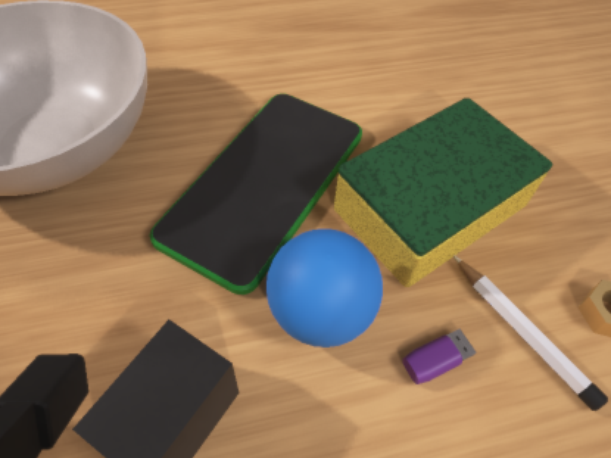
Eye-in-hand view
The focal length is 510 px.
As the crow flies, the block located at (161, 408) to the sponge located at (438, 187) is 7 inches.
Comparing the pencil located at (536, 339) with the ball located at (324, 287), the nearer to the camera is the ball.
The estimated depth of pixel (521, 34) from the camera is 16 inches.
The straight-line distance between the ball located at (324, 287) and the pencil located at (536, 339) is 5 inches.
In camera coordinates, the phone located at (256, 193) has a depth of 12 inches.
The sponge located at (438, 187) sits 11 inches from the camera.
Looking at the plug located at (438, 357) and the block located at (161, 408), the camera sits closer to the block.
